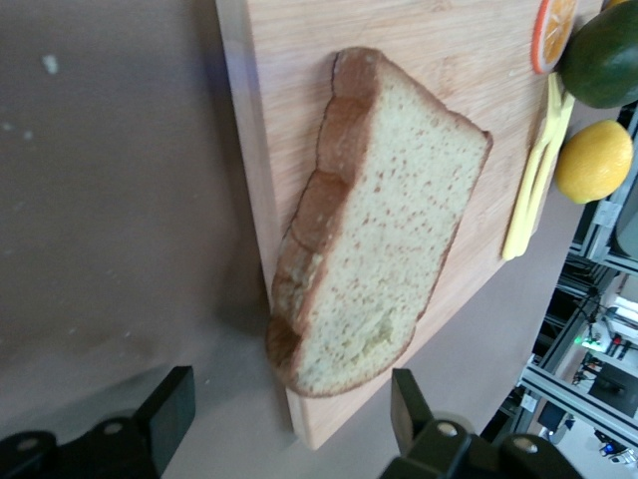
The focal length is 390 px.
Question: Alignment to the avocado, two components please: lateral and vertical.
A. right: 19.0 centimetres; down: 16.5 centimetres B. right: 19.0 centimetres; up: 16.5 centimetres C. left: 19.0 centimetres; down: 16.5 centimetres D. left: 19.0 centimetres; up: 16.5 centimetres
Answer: B

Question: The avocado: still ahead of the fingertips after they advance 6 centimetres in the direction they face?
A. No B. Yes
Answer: B

